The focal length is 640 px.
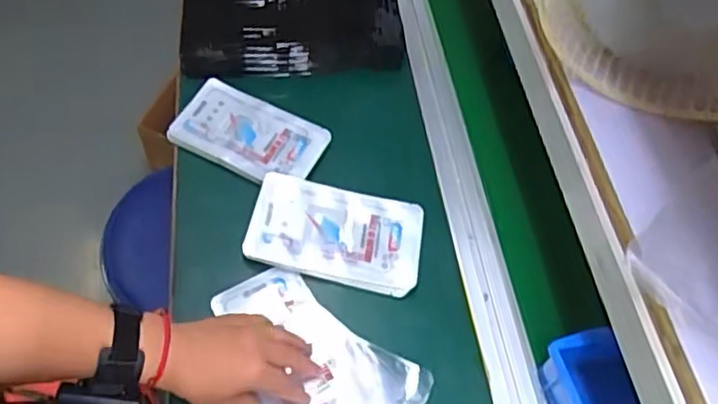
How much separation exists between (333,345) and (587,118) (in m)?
0.301

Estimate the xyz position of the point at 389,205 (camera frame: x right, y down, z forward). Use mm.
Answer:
(29, 2, 699)

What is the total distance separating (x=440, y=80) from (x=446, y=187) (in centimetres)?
18.3

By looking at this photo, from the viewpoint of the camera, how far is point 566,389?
61.6 centimetres

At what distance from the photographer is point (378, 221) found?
691mm

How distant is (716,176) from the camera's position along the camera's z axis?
1.512 ft

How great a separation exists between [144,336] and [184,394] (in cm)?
6.4

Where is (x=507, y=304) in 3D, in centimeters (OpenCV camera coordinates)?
(14.4, 10.0, 69.8)

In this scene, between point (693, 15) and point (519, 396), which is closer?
point (693, 15)

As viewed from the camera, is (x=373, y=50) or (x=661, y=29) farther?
(x=373, y=50)

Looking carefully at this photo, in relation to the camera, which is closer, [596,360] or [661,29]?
[661,29]

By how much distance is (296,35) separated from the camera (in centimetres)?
78.1

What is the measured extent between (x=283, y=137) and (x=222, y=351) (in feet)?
0.905

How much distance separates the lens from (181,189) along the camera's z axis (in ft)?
2.361

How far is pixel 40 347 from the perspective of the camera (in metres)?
0.455

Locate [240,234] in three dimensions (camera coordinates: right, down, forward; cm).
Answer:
(-12.8, 3.4, 68.5)

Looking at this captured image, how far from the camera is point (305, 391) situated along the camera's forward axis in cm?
60.9

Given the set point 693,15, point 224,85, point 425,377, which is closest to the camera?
point 693,15

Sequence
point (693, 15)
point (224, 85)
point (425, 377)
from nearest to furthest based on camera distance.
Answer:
point (693, 15)
point (425, 377)
point (224, 85)

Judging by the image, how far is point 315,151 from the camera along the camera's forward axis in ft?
2.387

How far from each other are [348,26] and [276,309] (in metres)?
0.362

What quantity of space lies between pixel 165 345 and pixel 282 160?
26.1cm

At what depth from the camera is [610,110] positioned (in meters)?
0.522
